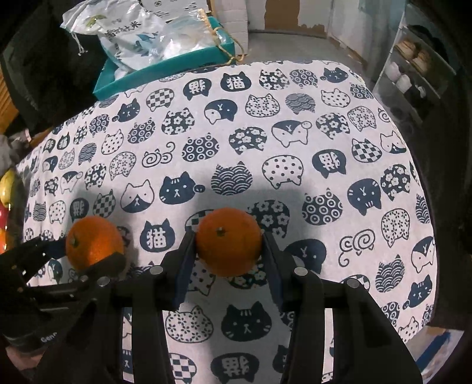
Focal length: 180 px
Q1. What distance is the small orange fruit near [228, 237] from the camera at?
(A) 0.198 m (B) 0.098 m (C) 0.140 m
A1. (B)

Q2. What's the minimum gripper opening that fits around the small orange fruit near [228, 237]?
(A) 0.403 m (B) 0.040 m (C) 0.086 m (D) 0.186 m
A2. (B)

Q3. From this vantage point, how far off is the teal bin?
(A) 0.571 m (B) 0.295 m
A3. (B)

